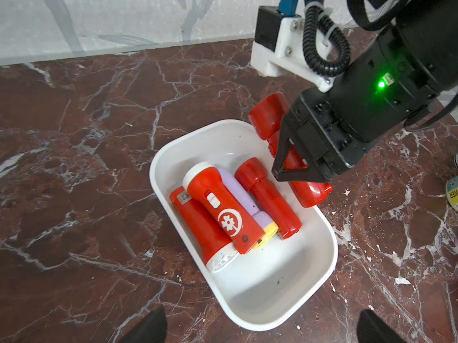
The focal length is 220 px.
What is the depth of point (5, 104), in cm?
32.8
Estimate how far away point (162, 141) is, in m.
0.361
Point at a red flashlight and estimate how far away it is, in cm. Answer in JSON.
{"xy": [204, 186], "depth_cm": 27.2}
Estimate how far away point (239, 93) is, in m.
0.435
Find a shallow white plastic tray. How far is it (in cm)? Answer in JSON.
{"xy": [272, 278], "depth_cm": 31.3}
